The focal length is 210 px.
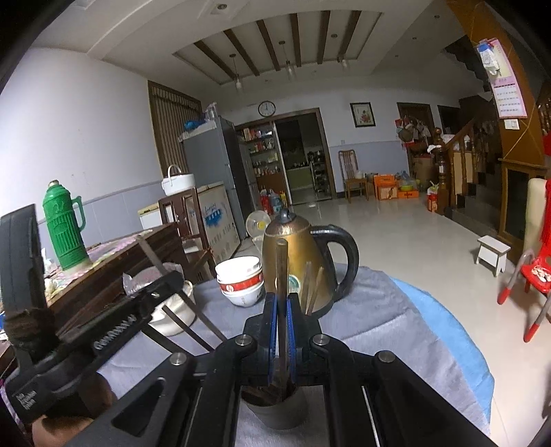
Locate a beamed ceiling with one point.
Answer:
(276, 45)

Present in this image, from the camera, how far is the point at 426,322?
0.32 meters

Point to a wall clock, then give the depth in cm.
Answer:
[267,108], 388.3 cm

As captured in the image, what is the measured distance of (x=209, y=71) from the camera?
2418 mm

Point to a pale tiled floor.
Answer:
[396, 234]

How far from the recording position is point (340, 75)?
3346 millimetres

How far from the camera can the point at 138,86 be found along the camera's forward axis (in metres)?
1.59

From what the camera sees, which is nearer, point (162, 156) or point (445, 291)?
point (445, 291)

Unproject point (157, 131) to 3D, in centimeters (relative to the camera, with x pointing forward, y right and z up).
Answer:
(208.0, -153.1, 140.7)

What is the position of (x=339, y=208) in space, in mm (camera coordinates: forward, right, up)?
(3634, 1083, 611)

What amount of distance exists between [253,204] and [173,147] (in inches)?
64.66

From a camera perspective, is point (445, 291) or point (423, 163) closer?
point (445, 291)

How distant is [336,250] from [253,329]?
7.000 feet

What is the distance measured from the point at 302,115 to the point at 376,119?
1631 mm

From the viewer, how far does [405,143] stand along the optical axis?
3.77 metres

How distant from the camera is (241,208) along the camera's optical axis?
2906 millimetres

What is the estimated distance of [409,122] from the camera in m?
3.54

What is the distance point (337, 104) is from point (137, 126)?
3820 mm

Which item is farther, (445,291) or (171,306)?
(445,291)

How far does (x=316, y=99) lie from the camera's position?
3.69 metres

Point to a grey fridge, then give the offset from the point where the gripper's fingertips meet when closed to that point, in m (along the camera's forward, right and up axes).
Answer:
(214, 158), offset (2.493, -0.880, 1.175)
